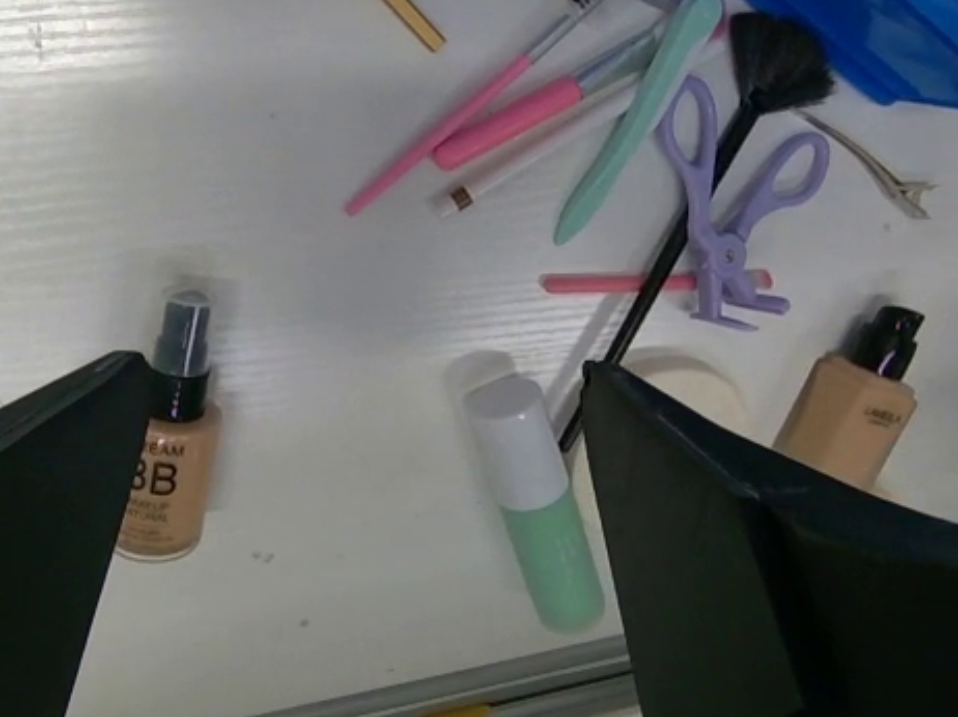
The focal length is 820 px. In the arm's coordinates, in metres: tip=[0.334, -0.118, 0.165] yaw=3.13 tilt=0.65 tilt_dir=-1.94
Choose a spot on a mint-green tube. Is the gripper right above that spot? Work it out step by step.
Mint-green tube: at (548, 537)
Going straight down, the gripper lands at: (270, 218)
Offset right in the image: about 0.105 m
Offset up in the image: about -0.133 m
Image right, in the arm's axes = (cos(yaw), sin(yaw)) = (cos(3.13), sin(3.13)) = (-1.000, 0.012)
Image up, in the arm's axes = (-sin(yaw), cos(yaw)) = (-0.012, -1.000)
Move = offset right * image right + offset up * image up = 0.105 * (-1.000, 0.012) + (-0.133) * (-0.012, -1.000) = (-0.103, 0.134) m
Goal = tip + move = (0.334, -0.118) + (-0.103, 0.134) = (0.231, 0.016) m
Distance to move = sqrt((-0.103)^2 + 0.134^2) = 0.169 m
Lined up (within 0.02 m)? 0.169 >= 0.02, so no
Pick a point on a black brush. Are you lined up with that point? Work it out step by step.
Black brush: at (778, 59)
Going straight down, the gripper lands at: (270, 218)
Offset right in the image: about 0.197 m
Offset up in the image: about 0.056 m
Image right, in the arm's axes = (cos(yaw), sin(yaw)) = (cos(3.13), sin(3.13)) = (-1.000, 0.012)
Image up, in the arm's axes = (-sin(yaw), cos(yaw)) = (-0.012, -1.000)
Move = offset right * image right + offset up * image up = 0.197 * (-1.000, 0.012) + 0.056 * (-0.012, -1.000) = (-0.198, -0.054) m
Goal = tip + move = (0.334, -0.118) + (-0.198, -0.054) = (0.136, -0.172) m
Distance to move = sqrt((-0.198)^2 + (-0.054)^2) = 0.205 m
Lined up (within 0.02 m)? 0.205 >= 0.02, so no
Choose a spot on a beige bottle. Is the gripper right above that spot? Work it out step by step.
Beige bottle: at (853, 411)
Going straight down, the gripper lands at: (270, 218)
Offset right in the image: about 0.244 m
Offset up in the image: about -0.090 m
Image right, in the arm's axes = (cos(yaw), sin(yaw)) = (cos(3.13), sin(3.13)) = (-1.000, 0.012)
Image up, in the arm's axes = (-sin(yaw), cos(yaw)) = (-0.012, -1.000)
Move = offset right * image right + offset up * image up = 0.244 * (-1.000, 0.012) + (-0.090) * (-0.012, -1.000) = (-0.243, 0.093) m
Goal = tip + move = (0.334, -0.118) + (-0.243, 0.093) = (0.091, -0.025) m
Distance to move = sqrt((-0.243)^2 + 0.093^2) = 0.260 m
Lined up (within 0.02 m)? 0.260 >= 0.02, so no
